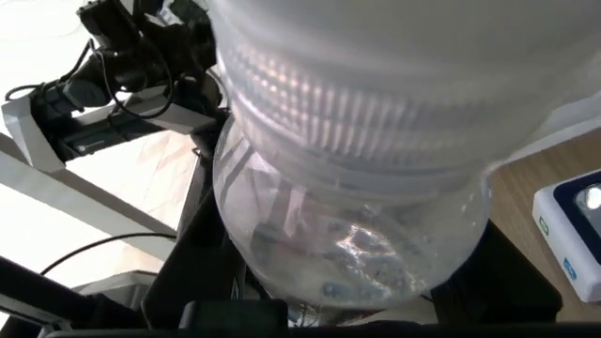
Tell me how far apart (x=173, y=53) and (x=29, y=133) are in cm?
26.9

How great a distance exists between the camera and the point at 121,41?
0.404m

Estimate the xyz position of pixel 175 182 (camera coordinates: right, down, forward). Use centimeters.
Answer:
(-86.5, 10.9, 212.9)

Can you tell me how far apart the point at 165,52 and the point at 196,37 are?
51 millimetres

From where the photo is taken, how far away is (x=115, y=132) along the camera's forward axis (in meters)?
0.497

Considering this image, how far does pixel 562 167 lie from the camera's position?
343 millimetres

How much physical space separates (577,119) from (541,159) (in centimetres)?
5.6

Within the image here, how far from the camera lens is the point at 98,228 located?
145.1 cm

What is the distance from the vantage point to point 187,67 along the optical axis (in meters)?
0.440

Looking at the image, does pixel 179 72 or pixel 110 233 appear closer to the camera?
pixel 179 72

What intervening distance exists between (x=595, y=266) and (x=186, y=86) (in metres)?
0.493

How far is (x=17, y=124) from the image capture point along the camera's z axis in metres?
0.460

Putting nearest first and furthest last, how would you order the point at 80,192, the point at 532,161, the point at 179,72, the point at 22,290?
the point at 22,290 < the point at 532,161 < the point at 179,72 < the point at 80,192

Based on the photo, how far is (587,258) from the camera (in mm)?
240

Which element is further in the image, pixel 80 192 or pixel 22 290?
pixel 80 192

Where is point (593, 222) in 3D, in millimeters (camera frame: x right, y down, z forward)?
(244, 46, 251)

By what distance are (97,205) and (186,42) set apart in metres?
1.287

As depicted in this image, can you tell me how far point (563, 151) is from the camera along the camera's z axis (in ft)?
1.151

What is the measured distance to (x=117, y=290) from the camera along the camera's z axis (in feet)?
1.223

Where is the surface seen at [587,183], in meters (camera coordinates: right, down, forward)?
(0.254, 0.015, 0.267)

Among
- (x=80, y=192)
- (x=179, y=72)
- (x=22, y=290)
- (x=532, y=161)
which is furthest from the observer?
(x=80, y=192)

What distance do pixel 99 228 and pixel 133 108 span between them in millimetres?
1280
